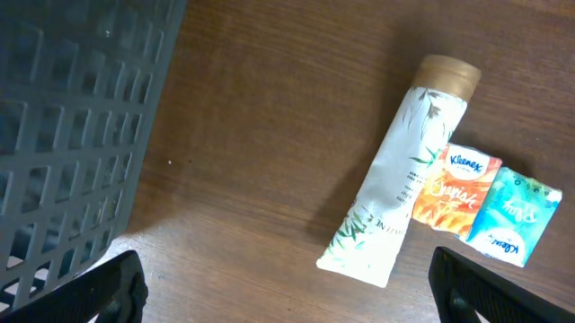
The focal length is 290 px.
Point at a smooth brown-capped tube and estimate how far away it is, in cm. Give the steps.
Pixel: (446, 74)
Opposite edges: (418, 67), (476, 84)
Size in pixels = sqrt((476 - 418)^2 + (84 - 67)^2) = 60 px
Real size ≈ 4.9 cm
Depth = focal length * real size / size in pixels = 290 * 4.9 / 60 = 23.7 cm
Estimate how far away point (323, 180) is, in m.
0.292
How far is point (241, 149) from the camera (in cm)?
29.8
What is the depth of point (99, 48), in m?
0.183
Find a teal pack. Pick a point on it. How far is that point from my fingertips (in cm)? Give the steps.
Where the fingertips would meet: pixel (285, 265), depth ≈ 9.5 cm
Teal pack: pixel (522, 201), depth ≈ 24.5 cm
Forward = object depth - fingertip depth = 24.5 - 9.5 = 15.0 cm
Right of the fingertips ≈ 20.0 cm
Down from the fingertips ≈ 0.0 cm
Total distance = sqrt(forward^2 + right^2 + down^2) = sqrt(15.0^2 + 20.0^2 + 0.0^2) = 25.0 cm
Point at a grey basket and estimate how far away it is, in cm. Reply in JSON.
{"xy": [86, 48], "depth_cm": 17.3}
